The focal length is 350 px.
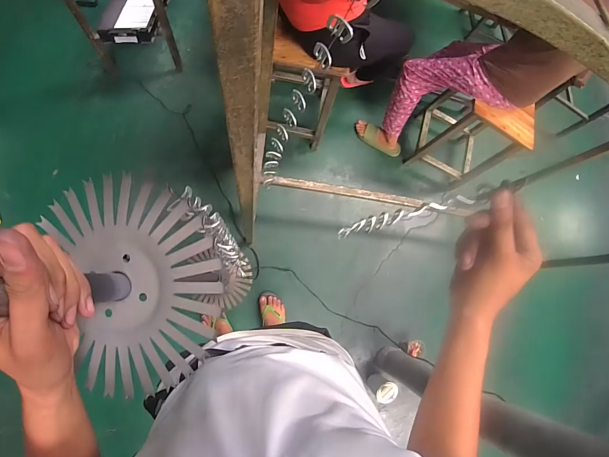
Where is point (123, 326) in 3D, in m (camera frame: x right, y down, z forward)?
(-0.164, 0.091, 0.283)

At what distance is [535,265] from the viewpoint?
29.3cm

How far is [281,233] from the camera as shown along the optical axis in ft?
5.10

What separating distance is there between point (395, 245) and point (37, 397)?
1590mm

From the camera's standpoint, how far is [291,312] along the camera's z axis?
1502mm

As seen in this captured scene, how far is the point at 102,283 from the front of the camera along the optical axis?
0.29 meters

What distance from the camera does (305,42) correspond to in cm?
100.4

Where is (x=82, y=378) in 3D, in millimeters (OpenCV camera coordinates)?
(-204, 144, 262)

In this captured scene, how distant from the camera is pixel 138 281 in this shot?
0.963 ft

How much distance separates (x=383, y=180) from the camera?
183.1cm

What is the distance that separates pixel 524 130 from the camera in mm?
1141

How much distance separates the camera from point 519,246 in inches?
11.21

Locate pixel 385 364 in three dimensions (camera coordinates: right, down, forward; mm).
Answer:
(376, 595, 1462)

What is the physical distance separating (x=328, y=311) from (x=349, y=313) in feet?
0.33
